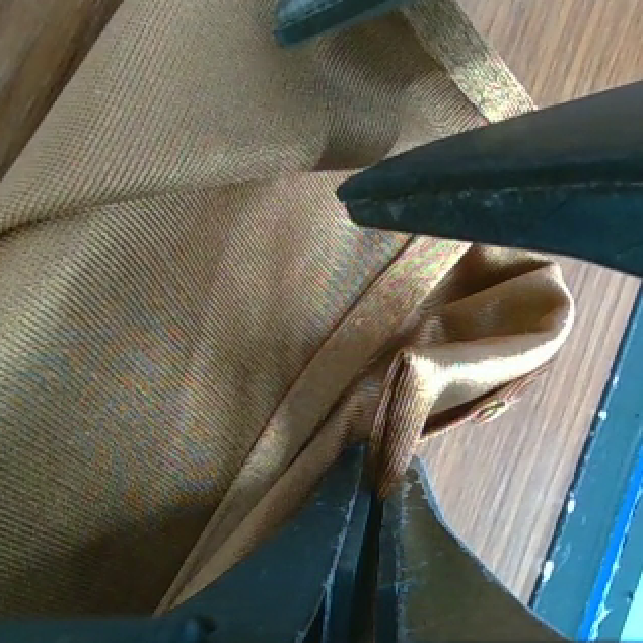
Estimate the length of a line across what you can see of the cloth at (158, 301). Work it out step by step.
Physical size ≈ 6.9 cm
Edges: (0, 187), (397, 473)
Apparent size = √((397 - 0)² + (473 - 187)²) = 489 px
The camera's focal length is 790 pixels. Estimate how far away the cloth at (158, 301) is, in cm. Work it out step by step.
Depth = focal length · physical size / apparent size = 790 · 6.9 / 489 = 11.1 cm
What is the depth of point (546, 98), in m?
0.20
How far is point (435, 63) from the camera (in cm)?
14.3
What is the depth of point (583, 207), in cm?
7.3
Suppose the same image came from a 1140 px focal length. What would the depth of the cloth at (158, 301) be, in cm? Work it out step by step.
Depth = focal length · physical size / apparent size = 1140 · 6.9 / 489 = 16.1 cm
